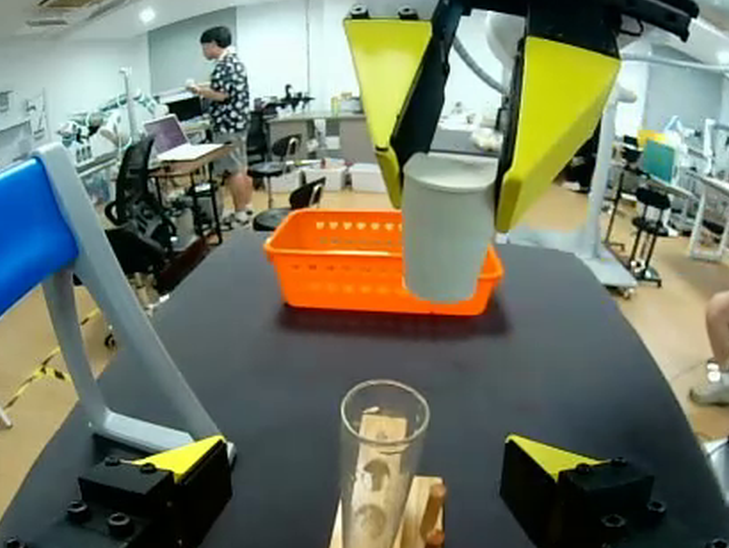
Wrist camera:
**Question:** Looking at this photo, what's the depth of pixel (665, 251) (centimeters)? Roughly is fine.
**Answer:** Maybe 268 cm.

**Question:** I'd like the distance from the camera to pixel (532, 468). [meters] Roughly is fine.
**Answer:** 0.08 m, roughly.

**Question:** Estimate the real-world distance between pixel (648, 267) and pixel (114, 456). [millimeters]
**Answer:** About 2880 mm.

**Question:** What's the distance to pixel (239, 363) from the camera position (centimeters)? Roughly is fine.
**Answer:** That's 40 cm.

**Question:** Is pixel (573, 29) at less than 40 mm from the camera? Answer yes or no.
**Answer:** No

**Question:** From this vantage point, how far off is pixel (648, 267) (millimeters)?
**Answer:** 2094 mm.

